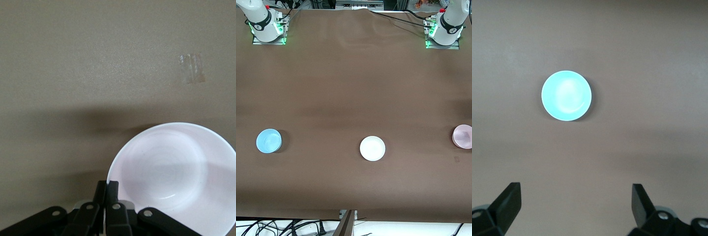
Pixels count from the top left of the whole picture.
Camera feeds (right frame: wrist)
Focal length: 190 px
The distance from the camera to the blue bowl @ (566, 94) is 49.3 centimeters.
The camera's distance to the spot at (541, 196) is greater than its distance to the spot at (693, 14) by 8.1 centimeters.
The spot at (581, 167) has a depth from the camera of 52.1 centimeters.
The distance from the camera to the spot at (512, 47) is 48.0 centimeters.
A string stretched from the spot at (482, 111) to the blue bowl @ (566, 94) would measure 23.0 centimeters.
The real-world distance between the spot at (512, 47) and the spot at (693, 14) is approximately 45.5 centimeters.
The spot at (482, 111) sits 50.6 centimeters from the camera.
